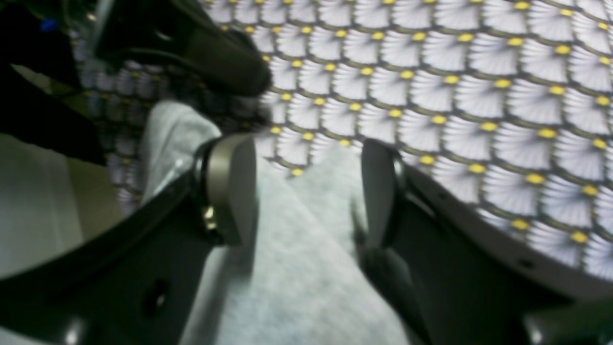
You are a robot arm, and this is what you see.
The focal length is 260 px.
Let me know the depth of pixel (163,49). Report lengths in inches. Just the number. 5.6
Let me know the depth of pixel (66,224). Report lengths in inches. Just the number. 46.3
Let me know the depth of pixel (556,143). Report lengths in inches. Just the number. 5.6
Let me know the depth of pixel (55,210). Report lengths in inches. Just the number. 46.2
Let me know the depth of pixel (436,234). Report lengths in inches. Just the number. 2.8
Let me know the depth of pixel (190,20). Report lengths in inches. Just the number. 5.5
